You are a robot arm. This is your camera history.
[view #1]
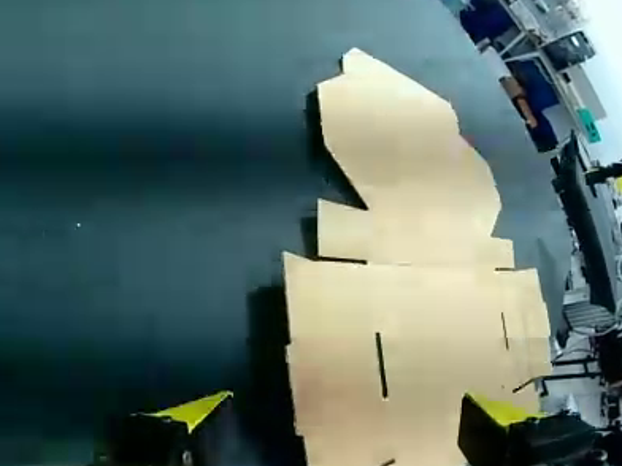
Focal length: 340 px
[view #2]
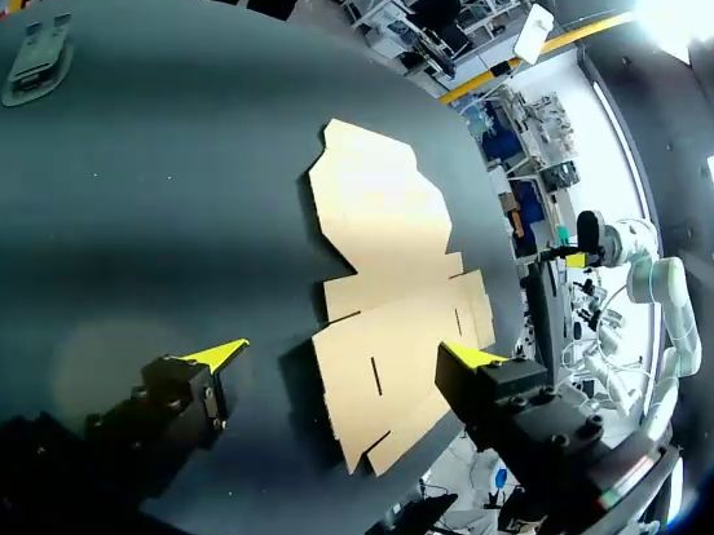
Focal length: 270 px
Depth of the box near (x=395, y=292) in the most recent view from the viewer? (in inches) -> 11.8 inches
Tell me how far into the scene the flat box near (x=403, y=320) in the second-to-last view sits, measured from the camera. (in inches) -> 8.8 inches
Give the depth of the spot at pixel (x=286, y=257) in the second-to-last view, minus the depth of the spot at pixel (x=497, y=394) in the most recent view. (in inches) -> 4.2 inches
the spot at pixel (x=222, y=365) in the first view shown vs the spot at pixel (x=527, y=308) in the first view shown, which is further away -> the spot at pixel (x=527, y=308) in the first view shown
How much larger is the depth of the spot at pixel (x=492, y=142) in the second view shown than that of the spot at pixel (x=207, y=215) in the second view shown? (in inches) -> 135.1 inches
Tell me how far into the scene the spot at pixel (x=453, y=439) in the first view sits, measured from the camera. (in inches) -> 8.4 inches
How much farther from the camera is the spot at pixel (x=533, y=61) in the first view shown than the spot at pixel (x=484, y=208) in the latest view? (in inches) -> 95.5 inches
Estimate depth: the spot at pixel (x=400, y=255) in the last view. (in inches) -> 12.7 inches
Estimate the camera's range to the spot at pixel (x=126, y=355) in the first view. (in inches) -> 5.1 inches
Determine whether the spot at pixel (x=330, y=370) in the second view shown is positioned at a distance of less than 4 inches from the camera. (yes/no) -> no
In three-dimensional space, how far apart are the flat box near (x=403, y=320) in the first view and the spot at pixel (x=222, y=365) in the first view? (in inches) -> 5.2 inches
